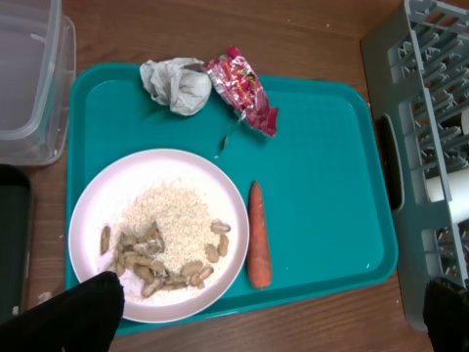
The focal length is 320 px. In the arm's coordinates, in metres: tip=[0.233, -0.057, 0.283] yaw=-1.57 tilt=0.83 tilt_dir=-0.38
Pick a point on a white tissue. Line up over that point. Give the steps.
White tissue: pixel (177, 86)
Spot straight below the gripper: (177, 277)
Offset right in the picture ≈ -0.023 m
Offset up in the picture ≈ 0.206 m
Picture right, in the arm's axes = (cos(yaw), sin(yaw)) = (cos(-1.57), sin(-1.57)) = (0.001, -1.000)
Picture up, in the arm's axes = (-sin(yaw), cos(yaw)) = (1.000, 0.001)
Move = offset right × picture right + offset up × picture up = -0.023 × (0.001, -1.000) + 0.206 × (1.000, 0.001) = (0.206, 0.023) m
Target = tip + move = (0.233, -0.057) + (0.206, 0.023) = (0.439, -0.034) m
Distance to move = √(0.206² + 0.023²) = 0.207 m
Lined up already (within 0.02 m)? 0.207 ≥ 0.02, so no
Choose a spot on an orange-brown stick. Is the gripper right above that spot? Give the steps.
Orange-brown stick: pixel (259, 258)
Spot straight below the gripper: (177, 277)
Offset right in the picture ≈ 0.090 m
Offset up in the picture ≈ 0.021 m
Picture right, in the arm's axes = (cos(yaw), sin(yaw)) = (cos(-1.57), sin(-1.57)) = (0.001, -1.000)
Picture up, in the arm's axes = (-sin(yaw), cos(yaw)) = (1.000, 0.001)
Move = offset right × picture right + offset up × picture up = 0.090 × (0.001, -1.000) + 0.021 × (1.000, 0.001) = (0.021, -0.090) m
Target = tip + move = (0.233, -0.057) + (0.021, -0.090) = (0.254, -0.147) m
Distance to move = √(0.021² + (-0.090)²) = 0.092 m
Lined up (within 0.02 m)? 0.092 ≥ 0.02, so no
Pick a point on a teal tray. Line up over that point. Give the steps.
Teal tray: pixel (314, 166)
Spot straight below the gripper: (177, 277)
Offset right in the picture ≈ 0.179 m
Offset up in the picture ≈ 0.153 m
Picture right, in the arm's axes = (cos(yaw), sin(yaw)) = (cos(-1.57), sin(-1.57)) = (0.001, -1.000)
Picture up, in the arm's axes = (-sin(yaw), cos(yaw)) = (1.000, 0.001)
Move = offset right × picture right + offset up × picture up = 0.179 × (0.001, -1.000) + 0.153 × (1.000, 0.001) = (0.153, -0.179) m
Target = tip + move = (0.233, -0.057) + (0.153, -0.179) = (0.386, -0.236) m
Distance to move = √(0.153² + (-0.179)²) = 0.235 m
Lined up already (within 0.02 m)? 0.235 ≥ 0.02, so no
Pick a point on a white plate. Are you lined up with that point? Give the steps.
White plate: pixel (135, 172)
Spot straight below the gripper: (177, 277)
Offset right in the picture ≈ -0.056 m
Offset up in the picture ≈ 0.112 m
Picture right, in the arm's axes = (cos(yaw), sin(yaw)) = (cos(-1.57), sin(-1.57)) = (0.001, -1.000)
Picture up, in the arm's axes = (-sin(yaw), cos(yaw)) = (1.000, 0.001)
Move = offset right × picture right + offset up × picture up = -0.056 × (0.001, -1.000) + 0.112 × (1.000, 0.001) = (0.112, 0.056) m
Target = tip + move = (0.233, -0.057) + (0.112, 0.056) = (0.345, -0.001) m
Distance to move = √(0.112² + 0.056²) = 0.125 m
Lined up (within 0.02 m)? 0.125 ≥ 0.02, so no
